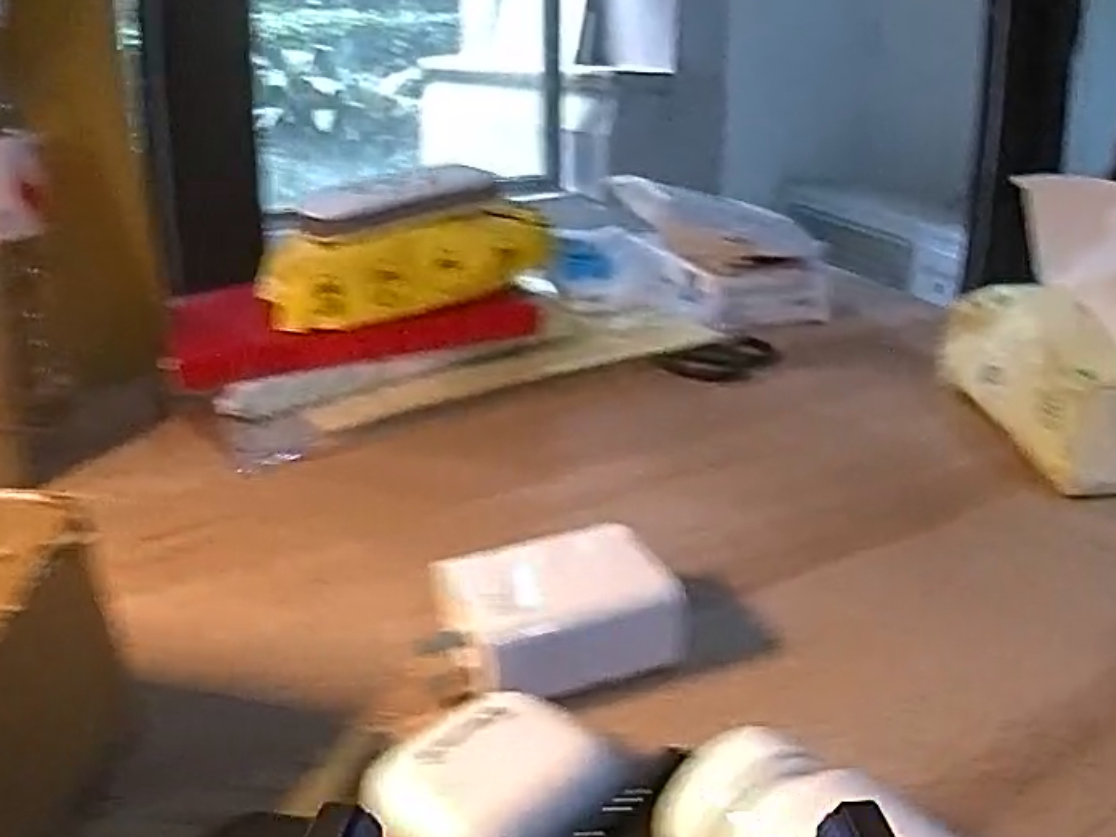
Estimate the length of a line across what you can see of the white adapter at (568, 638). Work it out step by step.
Physical size: about 4.8 cm
Edge pixels: (545, 537), (582, 695)
Size in the image = sqrt((582 - 545)^2 + (695 - 537)^2) = 162 px
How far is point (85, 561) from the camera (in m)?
0.23
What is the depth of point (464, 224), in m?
0.45
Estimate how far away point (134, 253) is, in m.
0.46
